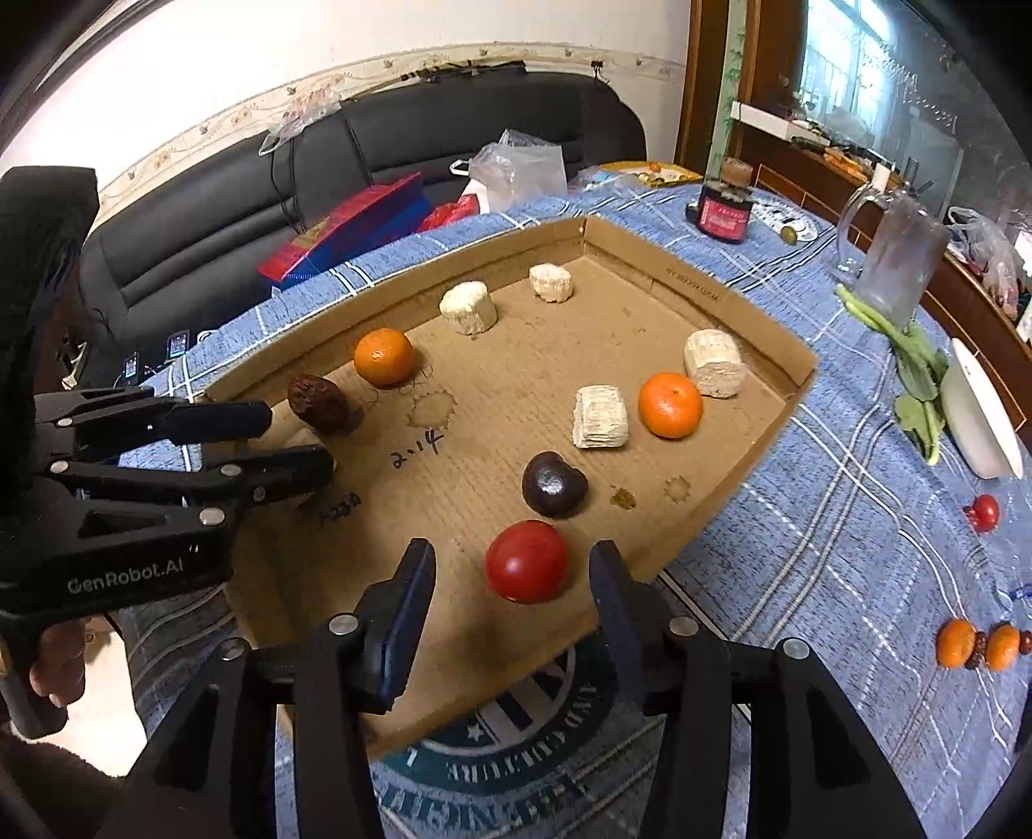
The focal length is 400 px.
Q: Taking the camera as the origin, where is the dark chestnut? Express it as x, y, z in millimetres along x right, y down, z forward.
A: (17, 15, 158)
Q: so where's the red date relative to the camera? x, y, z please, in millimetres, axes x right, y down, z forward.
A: (-95, -21, 185)
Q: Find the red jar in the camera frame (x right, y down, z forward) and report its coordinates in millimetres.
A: (215, -229, 309)
